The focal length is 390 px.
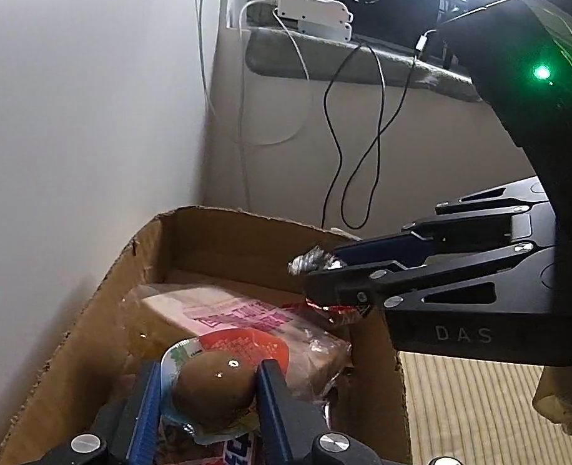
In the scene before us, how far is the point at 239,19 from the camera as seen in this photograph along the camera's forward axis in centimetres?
57.4

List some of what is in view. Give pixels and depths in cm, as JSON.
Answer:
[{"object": "packaged egg", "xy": [214, 388], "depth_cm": 11.0}]

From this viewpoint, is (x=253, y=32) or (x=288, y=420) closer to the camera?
(x=288, y=420)

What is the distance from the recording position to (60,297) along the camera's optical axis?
0.214 m

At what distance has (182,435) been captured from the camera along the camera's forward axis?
168mm

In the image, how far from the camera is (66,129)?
19.5 cm

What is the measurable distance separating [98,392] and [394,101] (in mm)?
609

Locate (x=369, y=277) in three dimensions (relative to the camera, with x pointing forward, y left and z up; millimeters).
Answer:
(163, -36, -19)

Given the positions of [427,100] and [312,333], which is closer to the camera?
[312,333]

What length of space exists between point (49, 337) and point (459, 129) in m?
0.684

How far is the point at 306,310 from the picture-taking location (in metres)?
0.238

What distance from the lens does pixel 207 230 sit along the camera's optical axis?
30.5cm

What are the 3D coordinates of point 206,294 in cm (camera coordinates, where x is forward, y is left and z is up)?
(22.5, 4.7, -3.7)

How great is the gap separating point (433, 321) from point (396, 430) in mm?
87

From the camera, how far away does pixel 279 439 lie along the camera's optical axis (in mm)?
80

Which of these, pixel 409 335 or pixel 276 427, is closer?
pixel 276 427

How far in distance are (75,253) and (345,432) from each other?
0.699ft

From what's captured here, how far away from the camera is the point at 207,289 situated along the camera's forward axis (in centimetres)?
23.9
